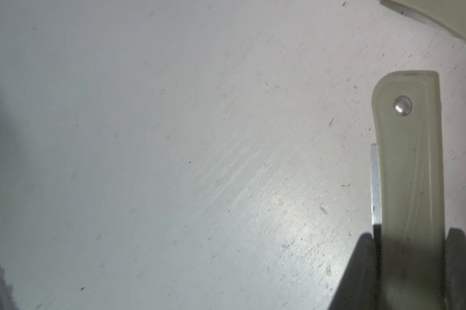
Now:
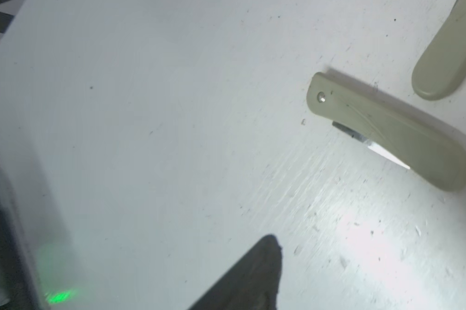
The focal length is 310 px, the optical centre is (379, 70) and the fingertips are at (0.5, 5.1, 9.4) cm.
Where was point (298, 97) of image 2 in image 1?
out of view
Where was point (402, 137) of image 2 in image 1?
[453, 15]
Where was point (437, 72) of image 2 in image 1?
out of view
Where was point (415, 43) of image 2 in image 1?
out of view
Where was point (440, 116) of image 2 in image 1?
out of view
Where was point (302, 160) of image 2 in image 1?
[342, 39]
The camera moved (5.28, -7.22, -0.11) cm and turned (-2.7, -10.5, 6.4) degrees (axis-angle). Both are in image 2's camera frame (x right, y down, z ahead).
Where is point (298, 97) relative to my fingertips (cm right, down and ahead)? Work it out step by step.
Match in image 1: out of view, so can't triangulate
Estimated depth ~ 18.7 cm
Right of the camera = (x - centre x) * depth / focal length = (298 - 379) * 18.7 / 310 = -4.9 cm
Down from the camera = (y - centre y) * depth / focal length = (97 - 70) * 18.7 / 310 = 1.6 cm
Offset = (right, down, depth) - fingertips = (-4.9, 1.6, 18.7) - (0.5, 5.1, 9.4) = (-5.4, -3.5, 9.3) cm
Would the fingertips close on that exact spot? no
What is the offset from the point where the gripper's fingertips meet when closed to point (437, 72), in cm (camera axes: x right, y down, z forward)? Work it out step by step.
Match in image 1: out of view, so can't triangulate
Estimated depth ~ 15.6 cm
Right of the camera = (x - centre x) * depth / focal length = (437 - 379) * 15.6 / 310 = 2.9 cm
Down from the camera = (y - centre y) * depth / focal length = (72 - 70) * 15.6 / 310 = 0.1 cm
Offset = (right, down, depth) - fingertips = (2.9, 0.1, 15.6) - (0.5, 5.1, 9.4) = (2.4, -5.0, 6.2) cm
Would the fingertips close on that exact spot? no
